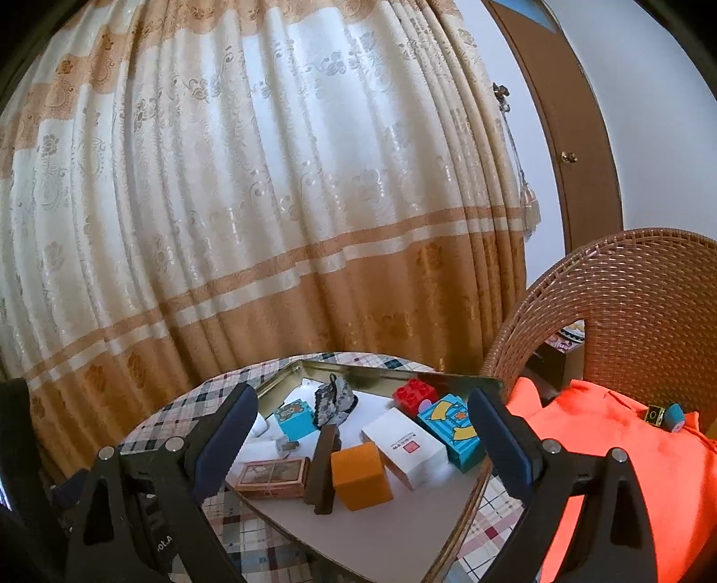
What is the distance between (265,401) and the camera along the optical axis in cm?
34.4

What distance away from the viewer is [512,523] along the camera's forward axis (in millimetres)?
132

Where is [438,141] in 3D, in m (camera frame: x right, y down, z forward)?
(0.179, -0.392, 0.543)

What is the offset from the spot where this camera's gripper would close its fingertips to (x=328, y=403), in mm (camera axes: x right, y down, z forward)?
(-38, 68, 161)

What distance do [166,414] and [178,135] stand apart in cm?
54.3

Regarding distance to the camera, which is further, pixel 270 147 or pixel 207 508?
pixel 270 147

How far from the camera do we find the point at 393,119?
1.945ft

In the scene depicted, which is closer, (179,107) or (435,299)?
(179,107)

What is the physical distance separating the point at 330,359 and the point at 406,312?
0.291m

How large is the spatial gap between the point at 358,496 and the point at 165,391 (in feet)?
2.095

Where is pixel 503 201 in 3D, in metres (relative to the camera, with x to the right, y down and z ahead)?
(0.377, -0.285, 0.620)

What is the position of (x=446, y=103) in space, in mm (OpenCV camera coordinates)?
(208, -508, 518)

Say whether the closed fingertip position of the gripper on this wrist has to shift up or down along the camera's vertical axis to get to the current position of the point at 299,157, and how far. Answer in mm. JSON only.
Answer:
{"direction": "up", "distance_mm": 347}

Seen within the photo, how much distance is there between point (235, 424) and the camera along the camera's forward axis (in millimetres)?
87

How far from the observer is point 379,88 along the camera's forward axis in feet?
1.853

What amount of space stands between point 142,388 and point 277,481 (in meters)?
0.506

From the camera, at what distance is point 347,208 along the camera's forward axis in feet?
2.006

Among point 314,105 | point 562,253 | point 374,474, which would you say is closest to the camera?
point 374,474

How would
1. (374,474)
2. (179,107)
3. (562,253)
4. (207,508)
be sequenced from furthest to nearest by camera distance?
(562,253) → (179,107) → (207,508) → (374,474)

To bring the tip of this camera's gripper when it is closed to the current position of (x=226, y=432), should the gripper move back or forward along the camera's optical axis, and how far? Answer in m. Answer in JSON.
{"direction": "back", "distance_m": 0.050}

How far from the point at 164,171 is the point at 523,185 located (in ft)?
3.472

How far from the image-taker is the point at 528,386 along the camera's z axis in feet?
1.342

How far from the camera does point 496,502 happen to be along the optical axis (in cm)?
15.5

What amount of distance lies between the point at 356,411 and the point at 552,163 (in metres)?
1.232

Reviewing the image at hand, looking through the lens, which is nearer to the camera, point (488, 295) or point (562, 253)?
point (488, 295)

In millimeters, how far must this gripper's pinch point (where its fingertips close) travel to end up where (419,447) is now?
114

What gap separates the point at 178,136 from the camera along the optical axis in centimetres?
38.5
